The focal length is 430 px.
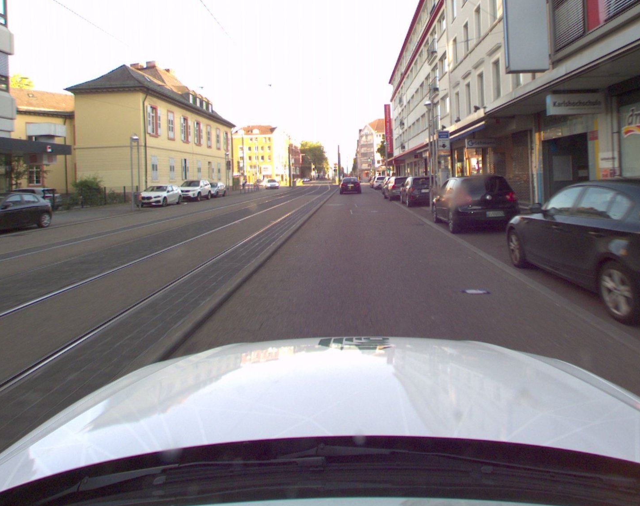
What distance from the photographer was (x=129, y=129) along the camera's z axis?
33861 mm

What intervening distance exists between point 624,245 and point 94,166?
37.4 metres

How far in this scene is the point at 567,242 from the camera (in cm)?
512

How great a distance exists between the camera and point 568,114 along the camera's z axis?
396 inches

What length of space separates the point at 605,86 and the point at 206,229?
37.4 ft

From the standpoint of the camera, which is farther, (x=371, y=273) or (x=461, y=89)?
(x=461, y=89)

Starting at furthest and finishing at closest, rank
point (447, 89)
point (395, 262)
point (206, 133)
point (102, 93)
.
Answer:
1. point (206, 133)
2. point (102, 93)
3. point (447, 89)
4. point (395, 262)

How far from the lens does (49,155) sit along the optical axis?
73.7 ft

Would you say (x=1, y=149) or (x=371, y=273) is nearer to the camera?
(x=371, y=273)

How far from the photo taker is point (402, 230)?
12.1m

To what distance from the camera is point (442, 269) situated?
23.1 feet

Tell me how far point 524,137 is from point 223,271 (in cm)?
1306

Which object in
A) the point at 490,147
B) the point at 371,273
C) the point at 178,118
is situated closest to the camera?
the point at 371,273

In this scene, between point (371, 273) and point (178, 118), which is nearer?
point (371, 273)

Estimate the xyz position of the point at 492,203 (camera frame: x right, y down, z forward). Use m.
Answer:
(4.25, -1.19, 10.32)

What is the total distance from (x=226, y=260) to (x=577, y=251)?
567 centimetres

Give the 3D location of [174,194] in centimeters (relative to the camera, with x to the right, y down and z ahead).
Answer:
(-1007, -415, 3073)

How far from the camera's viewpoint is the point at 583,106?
10.00m

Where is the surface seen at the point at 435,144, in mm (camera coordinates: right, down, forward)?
(4503, -4117, 16029)

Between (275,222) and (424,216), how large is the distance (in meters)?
5.36

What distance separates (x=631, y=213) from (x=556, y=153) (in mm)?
11274

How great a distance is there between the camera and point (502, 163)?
57.9ft

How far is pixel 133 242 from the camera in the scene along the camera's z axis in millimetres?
11102
